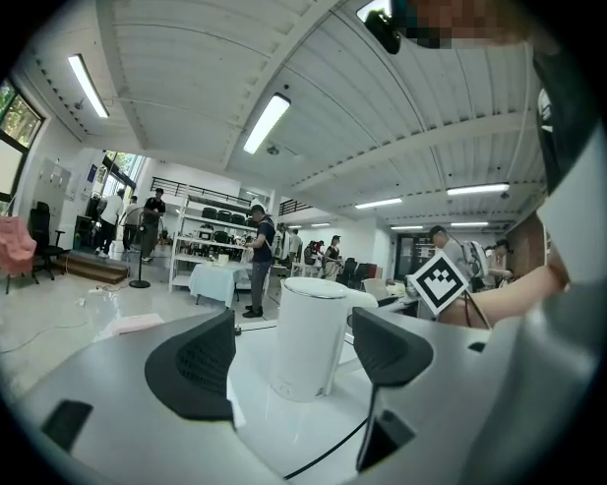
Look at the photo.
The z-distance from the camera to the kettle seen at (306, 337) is 0.22 m.
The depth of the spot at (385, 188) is 3.26 m.
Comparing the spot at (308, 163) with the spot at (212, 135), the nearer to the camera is the spot at (212, 135).
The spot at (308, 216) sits 5.43 m from the camera.
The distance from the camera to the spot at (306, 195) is 4.38 m.
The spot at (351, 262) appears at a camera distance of 5.29 m.
